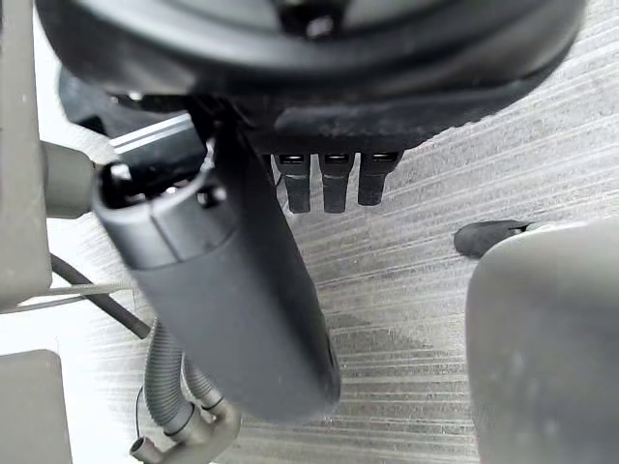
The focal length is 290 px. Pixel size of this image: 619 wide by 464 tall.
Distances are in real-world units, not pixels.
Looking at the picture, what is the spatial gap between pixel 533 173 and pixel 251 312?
59.7 centimetres

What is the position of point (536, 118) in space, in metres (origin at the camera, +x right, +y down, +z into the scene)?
(0.382, -0.203, 0.498)

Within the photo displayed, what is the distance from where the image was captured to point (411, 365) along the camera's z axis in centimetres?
60.7

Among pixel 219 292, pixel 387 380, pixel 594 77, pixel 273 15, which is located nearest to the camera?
pixel 273 15

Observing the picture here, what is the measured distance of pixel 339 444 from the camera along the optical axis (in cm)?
68.6

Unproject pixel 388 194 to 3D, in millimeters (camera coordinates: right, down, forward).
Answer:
(159, -89, 624)

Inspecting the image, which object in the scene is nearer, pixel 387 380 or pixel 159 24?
pixel 159 24

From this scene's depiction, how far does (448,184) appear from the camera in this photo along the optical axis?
1.859ft

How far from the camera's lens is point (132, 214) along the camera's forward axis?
0.050 meters

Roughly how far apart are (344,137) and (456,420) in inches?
26.32

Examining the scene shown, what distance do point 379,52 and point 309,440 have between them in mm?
866

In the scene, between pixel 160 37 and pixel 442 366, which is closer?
pixel 160 37

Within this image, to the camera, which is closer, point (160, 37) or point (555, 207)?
point (160, 37)

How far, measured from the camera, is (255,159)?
0.221 feet

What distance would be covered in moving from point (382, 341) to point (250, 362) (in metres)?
0.617

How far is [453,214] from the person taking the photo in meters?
0.562

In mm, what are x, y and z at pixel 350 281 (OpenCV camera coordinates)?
(84, 105, 669)

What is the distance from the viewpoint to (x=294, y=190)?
161 millimetres

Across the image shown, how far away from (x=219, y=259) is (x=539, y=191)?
601 mm

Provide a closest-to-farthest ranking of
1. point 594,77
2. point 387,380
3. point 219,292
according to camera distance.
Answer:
point 219,292 < point 594,77 < point 387,380

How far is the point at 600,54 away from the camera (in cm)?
45.3

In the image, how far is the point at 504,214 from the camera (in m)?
0.522
